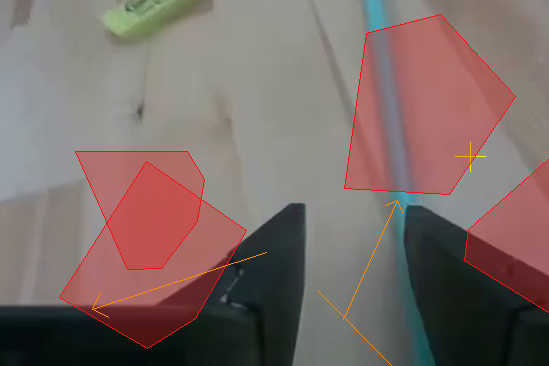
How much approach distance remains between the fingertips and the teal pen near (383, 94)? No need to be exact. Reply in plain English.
Approximately 5 cm.
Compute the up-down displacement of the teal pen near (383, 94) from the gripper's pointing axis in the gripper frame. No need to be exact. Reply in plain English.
Jog 2 cm up.
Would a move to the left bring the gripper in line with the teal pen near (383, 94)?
no
